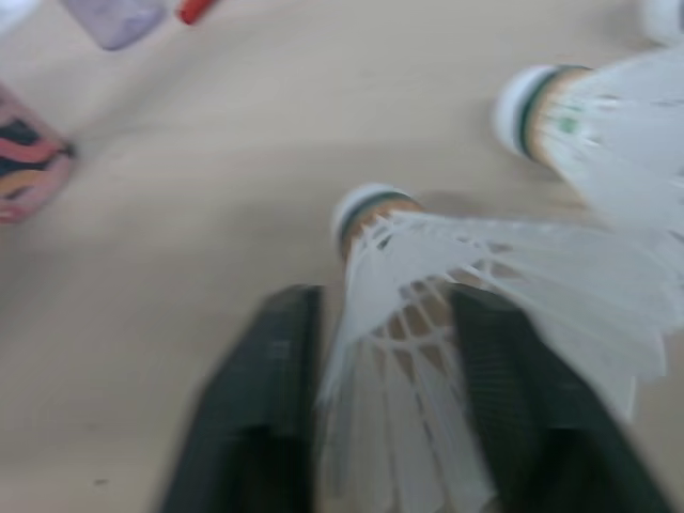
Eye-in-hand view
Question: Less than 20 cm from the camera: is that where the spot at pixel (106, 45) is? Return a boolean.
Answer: false

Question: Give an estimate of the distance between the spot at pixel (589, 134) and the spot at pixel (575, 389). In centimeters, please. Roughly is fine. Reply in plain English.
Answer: 7 cm or so.

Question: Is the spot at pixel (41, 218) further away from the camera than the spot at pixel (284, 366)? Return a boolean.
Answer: true

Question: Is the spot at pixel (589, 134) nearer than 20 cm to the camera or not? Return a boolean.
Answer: true

